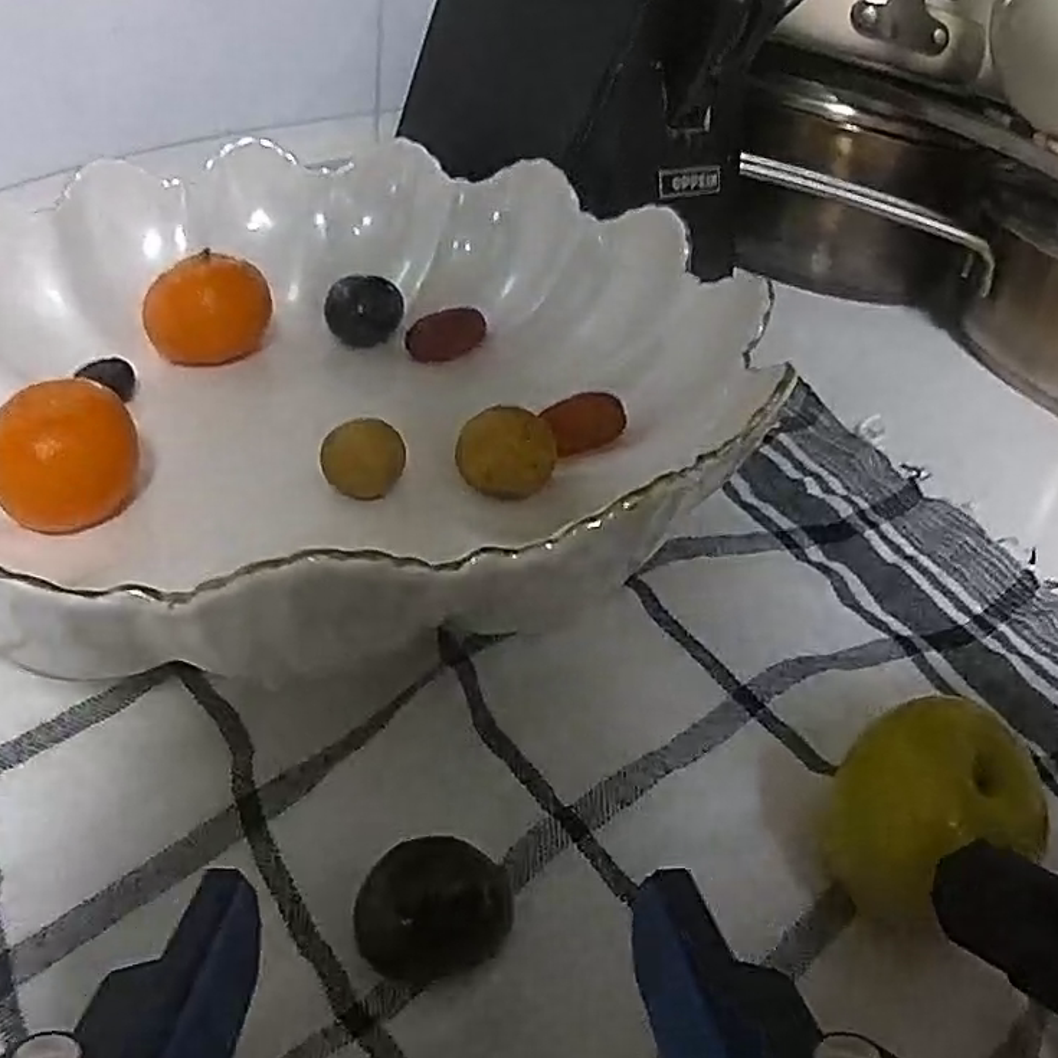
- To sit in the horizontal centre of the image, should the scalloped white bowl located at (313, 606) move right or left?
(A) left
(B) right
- (B)
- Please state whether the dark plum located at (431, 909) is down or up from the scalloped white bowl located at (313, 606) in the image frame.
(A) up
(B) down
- (B)
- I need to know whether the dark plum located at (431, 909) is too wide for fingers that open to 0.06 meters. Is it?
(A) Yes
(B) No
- (B)
